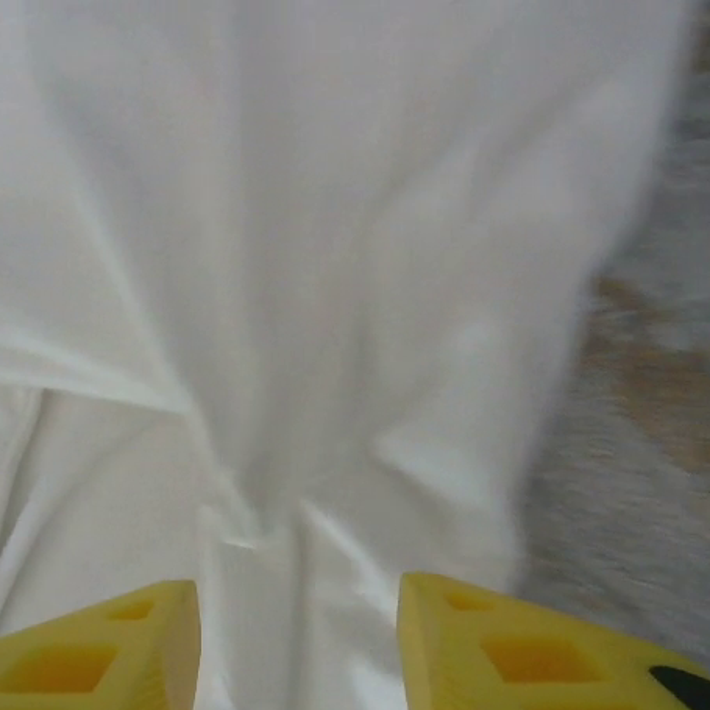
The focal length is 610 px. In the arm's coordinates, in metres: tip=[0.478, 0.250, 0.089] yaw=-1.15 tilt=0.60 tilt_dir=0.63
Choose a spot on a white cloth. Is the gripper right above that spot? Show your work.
White cloth: pixel (181, 287)
Where the gripper would land: (335, 544)
Error right in the picture: about -0.042 m
Error up in the picture: about 0.071 m
Picture right, in the arm's axes = (cos(yaw), sin(yaw)) = (cos(-1.15), sin(-1.15)) = (0.408, -0.913)
Picture up, in the arm's axes = (-sin(yaw), cos(yaw)) = (0.913, 0.408)
Move = error right * picture right + error up * picture up = -0.042 * (0.408, -0.913) + 0.071 * (0.913, 0.408) = (0.048, 0.067) m
Target = tip + move = (0.478, 0.250) + (0.048, 0.067) = (0.526, 0.317) m
Distance to move = sqrt(0.048^2 + 0.067^2) = 0.082 m
Lined up (within 0.02 m)? 0.082 >= 0.02, so no
